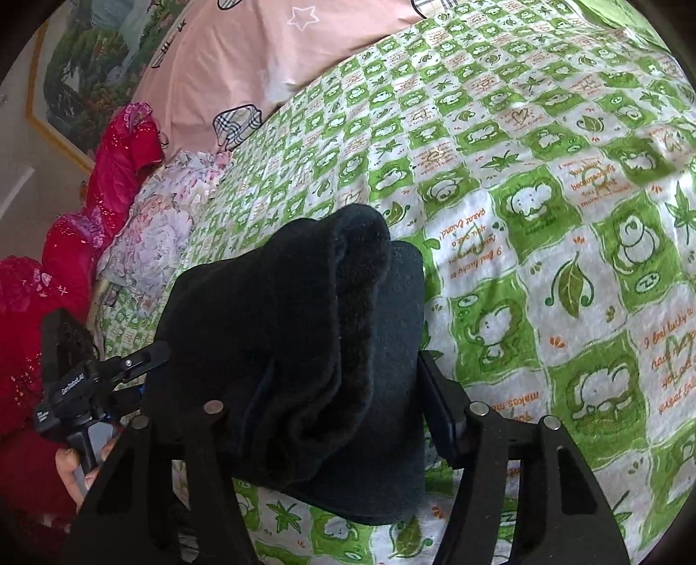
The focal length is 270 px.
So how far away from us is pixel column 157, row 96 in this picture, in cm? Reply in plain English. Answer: Looking through the camera, pixel column 157, row 96 is about 44.5 centimeters away.
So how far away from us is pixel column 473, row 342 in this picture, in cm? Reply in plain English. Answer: Looking through the camera, pixel column 473, row 342 is about 10.7 centimeters away.
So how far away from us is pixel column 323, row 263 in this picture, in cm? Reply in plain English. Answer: Looking through the camera, pixel column 323, row 263 is about 9.1 centimeters away.
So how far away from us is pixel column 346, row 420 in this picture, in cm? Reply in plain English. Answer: Looking through the camera, pixel column 346, row 420 is about 8.2 centimeters away.
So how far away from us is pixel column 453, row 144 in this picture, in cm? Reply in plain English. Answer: Looking through the camera, pixel column 453, row 144 is about 17.5 centimeters away.
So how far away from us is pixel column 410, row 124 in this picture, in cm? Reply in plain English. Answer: Looking through the camera, pixel column 410, row 124 is about 23.3 centimeters away.
